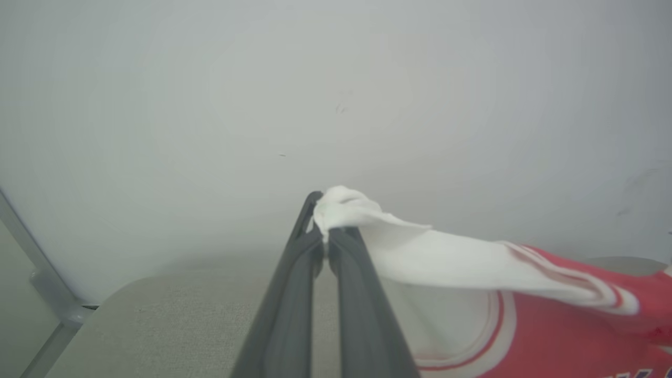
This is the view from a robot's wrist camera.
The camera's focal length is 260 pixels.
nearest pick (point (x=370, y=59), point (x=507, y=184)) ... point (x=370, y=59)
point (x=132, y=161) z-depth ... 50.5cm
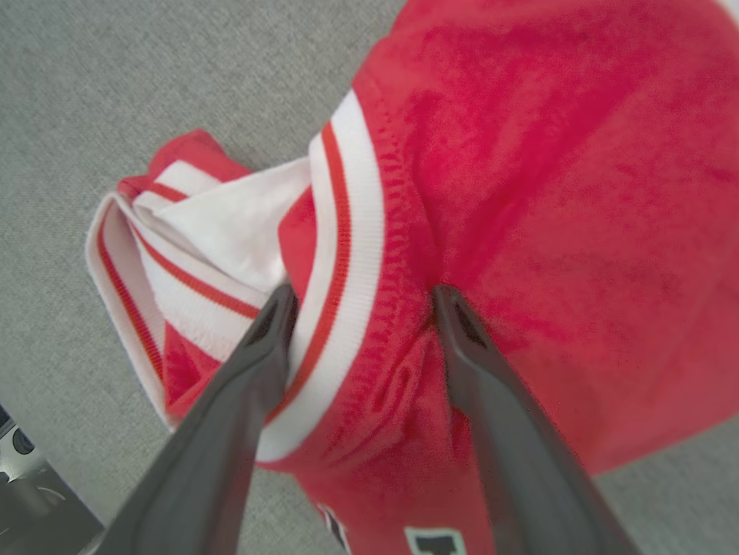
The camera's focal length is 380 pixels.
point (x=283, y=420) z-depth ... 9.1cm
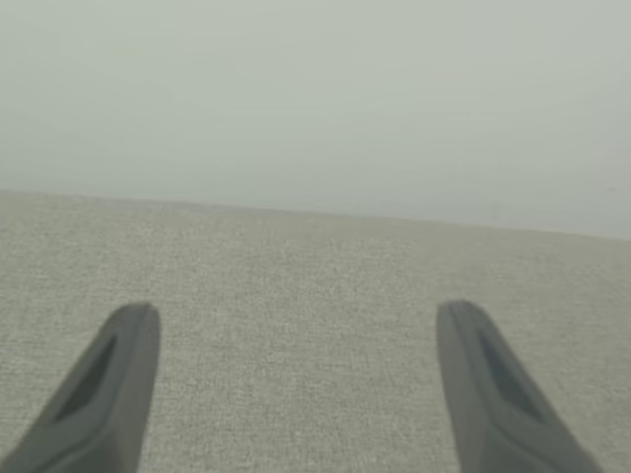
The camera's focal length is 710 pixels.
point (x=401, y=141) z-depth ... 63.4cm
